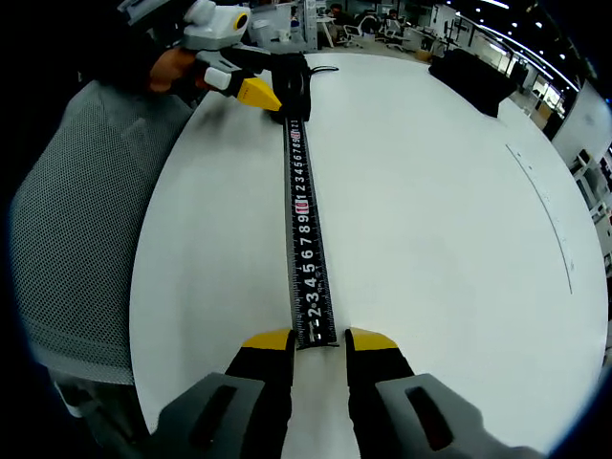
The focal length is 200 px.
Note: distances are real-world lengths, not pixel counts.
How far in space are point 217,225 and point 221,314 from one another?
7.7 cm

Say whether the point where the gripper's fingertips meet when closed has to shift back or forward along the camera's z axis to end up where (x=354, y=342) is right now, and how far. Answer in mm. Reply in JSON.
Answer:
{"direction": "back", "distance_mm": 37}

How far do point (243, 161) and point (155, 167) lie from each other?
0.16 meters

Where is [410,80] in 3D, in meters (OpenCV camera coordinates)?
(0.216, -0.345, 0.317)

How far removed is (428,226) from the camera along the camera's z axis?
0.522 feet

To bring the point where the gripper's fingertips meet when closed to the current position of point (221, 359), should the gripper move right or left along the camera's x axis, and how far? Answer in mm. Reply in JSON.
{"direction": "left", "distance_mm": 71}

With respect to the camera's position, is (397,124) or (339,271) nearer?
(339,271)

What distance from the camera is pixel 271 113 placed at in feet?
0.78

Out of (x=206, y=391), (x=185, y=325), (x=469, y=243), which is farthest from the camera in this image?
(x=469, y=243)

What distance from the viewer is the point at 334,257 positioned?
0.491 ft

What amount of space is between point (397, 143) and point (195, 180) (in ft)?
0.77

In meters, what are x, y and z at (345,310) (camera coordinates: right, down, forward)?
(0.022, 0.052, 0.132)

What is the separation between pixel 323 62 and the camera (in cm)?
36.0

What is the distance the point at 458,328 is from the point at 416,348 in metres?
0.04

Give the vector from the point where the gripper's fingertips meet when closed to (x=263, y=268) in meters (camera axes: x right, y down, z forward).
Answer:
(-0.042, -0.037, 0.022)

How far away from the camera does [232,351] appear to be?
0.12 metres

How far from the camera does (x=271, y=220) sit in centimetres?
16.6

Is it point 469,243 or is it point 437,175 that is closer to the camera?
point 469,243

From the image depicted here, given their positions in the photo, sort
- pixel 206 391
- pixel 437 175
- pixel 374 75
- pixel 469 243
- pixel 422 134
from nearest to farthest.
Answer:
pixel 206 391
pixel 469 243
pixel 437 175
pixel 422 134
pixel 374 75

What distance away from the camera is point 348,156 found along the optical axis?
19.6 centimetres

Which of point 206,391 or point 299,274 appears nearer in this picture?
point 206,391

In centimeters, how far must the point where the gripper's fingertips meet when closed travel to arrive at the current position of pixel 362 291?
4.0

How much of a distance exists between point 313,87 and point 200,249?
0.31m

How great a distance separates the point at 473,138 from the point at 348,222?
0.28 metres

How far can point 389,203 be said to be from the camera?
17.0 centimetres

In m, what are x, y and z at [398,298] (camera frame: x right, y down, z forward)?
(0.062, 0.047, 0.134)

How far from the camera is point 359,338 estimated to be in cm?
9.3
